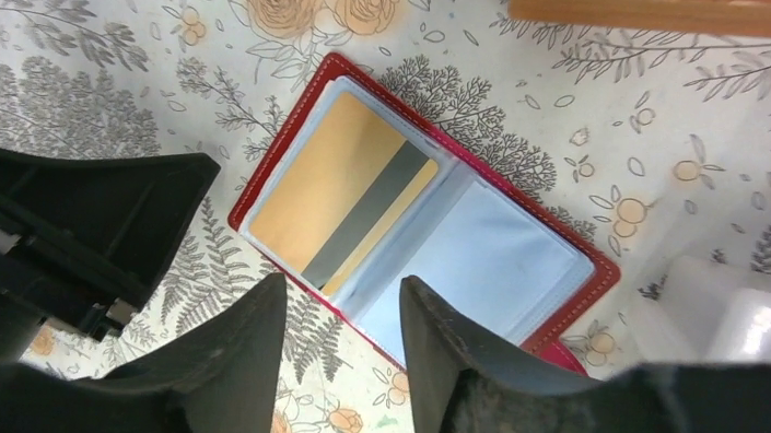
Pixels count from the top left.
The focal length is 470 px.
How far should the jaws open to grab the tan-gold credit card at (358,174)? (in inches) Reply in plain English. The estimated width of the tan-gold credit card at (358,174) is 2 in.
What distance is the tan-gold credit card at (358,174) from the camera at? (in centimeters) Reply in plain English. From the viewpoint of this photo, the tan-gold credit card at (358,174) is 21 cm away.
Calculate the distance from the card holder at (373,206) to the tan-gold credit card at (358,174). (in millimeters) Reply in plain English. The actual distance between the card holder at (373,206) and the tan-gold credit card at (358,174) is close to 16 mm.
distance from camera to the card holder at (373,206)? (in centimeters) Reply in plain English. The camera sees the card holder at (373,206) at a depth of 22 cm.
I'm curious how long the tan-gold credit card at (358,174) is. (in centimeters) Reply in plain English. The estimate for the length of the tan-gold credit card at (358,174) is 9 cm.
